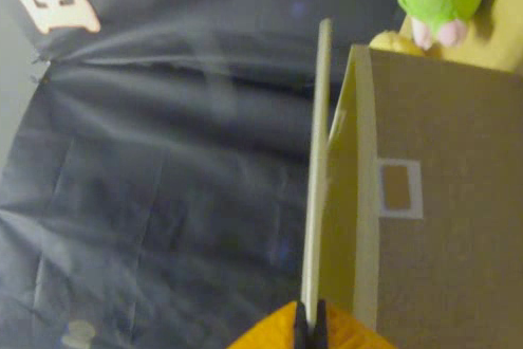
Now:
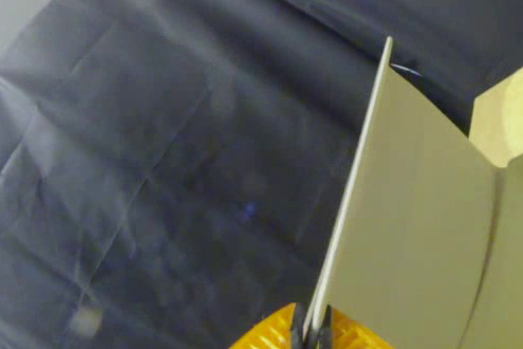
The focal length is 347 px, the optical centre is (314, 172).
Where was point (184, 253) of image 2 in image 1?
[191, 300]
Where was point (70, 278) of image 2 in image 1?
[116, 344]
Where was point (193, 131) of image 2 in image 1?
[162, 203]
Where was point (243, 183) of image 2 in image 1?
[215, 231]
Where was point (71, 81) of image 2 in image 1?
[58, 198]
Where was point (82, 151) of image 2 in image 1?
[88, 246]
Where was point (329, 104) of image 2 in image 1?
[260, 143]
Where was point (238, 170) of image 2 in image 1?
[207, 223]
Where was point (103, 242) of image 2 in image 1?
[128, 310]
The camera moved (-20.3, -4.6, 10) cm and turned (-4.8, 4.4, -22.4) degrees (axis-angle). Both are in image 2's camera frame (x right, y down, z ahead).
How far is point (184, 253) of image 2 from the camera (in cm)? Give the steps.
Match in image 1: (191, 300)
Lens distortion: too large to triangulate
Depth ≈ 67.8 cm
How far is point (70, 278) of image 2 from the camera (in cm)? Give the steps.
Match in image 1: (116, 344)
Lens distortion: too large to triangulate
Depth ≈ 58.8 cm
